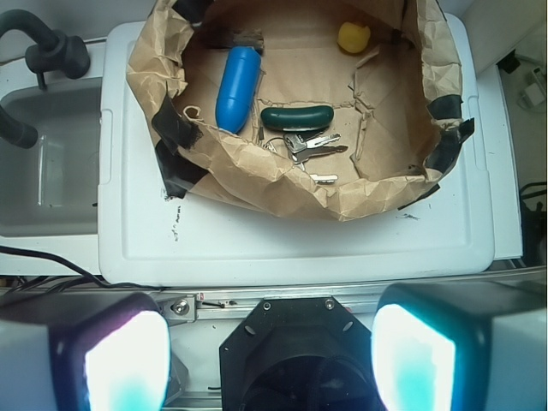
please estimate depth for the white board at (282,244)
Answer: Approximately 282 millimeters
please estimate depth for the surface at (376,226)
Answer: Approximately 281 millimeters
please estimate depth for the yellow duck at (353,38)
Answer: Approximately 280 millimeters
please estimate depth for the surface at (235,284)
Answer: Approximately 279 millimeters
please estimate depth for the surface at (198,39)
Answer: Approximately 294 millimeters
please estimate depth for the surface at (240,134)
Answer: Approximately 293 millimeters
